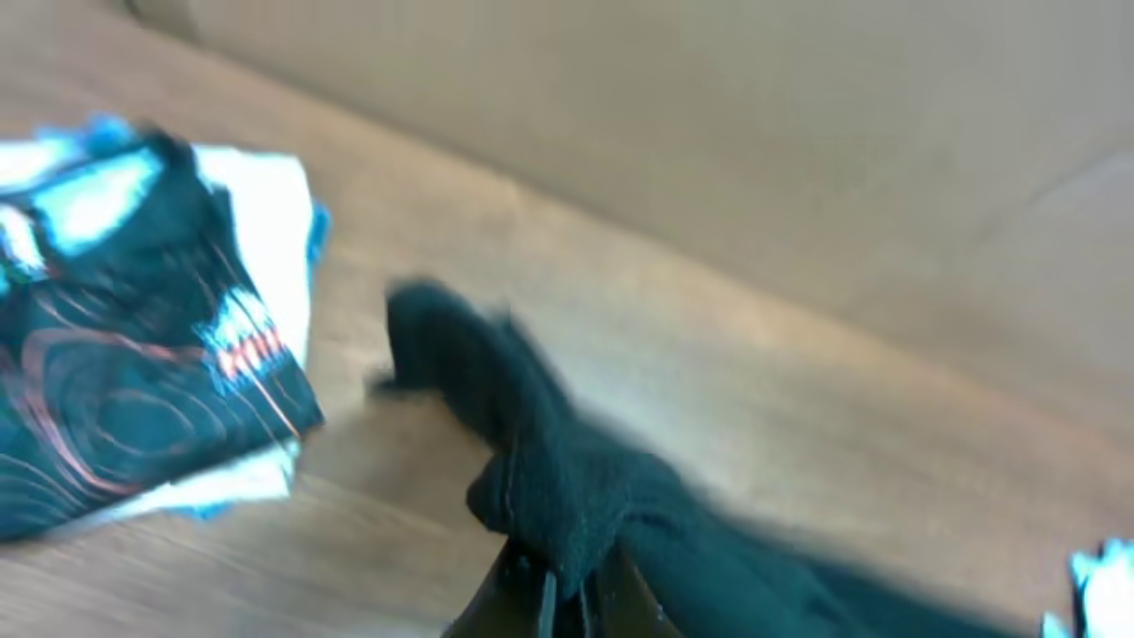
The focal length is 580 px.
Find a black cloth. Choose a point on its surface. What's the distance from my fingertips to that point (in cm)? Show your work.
Where the fingertips would meet: at (563, 524), depth ~ 9.5 cm
Black cloth: at (155, 387), depth ~ 35.4 cm
Ahead = object depth - fingertip depth = 35.4 - 9.5 = 25.9 cm
Right of the fingertips ~ -25.6 cm
Down from the fingertips ~ 0.7 cm
Straight-line distance = sqrt(ahead**2 + right**2 + down**2) = sqrt(25.9**2 + (-25.6)**2 + 0.7**2) = 36.4 cm
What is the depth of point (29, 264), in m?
0.36
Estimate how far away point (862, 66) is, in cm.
45.4
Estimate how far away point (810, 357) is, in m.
0.69
